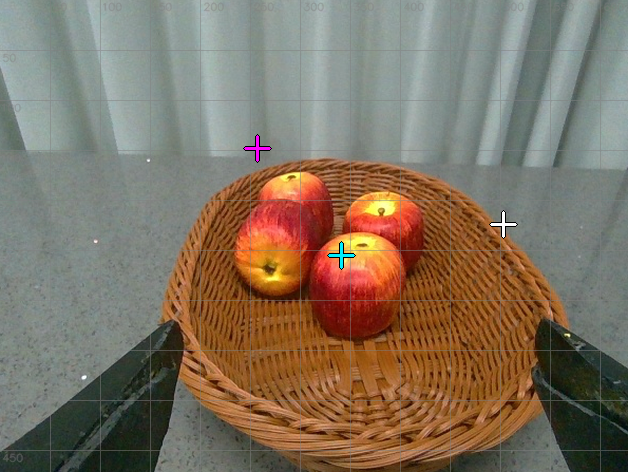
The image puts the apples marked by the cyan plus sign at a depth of 281 millimeters.
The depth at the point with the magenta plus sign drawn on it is 686 millimeters.
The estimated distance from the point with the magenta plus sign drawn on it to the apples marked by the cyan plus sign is 447 millimeters.
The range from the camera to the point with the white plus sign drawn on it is 486 millimeters.
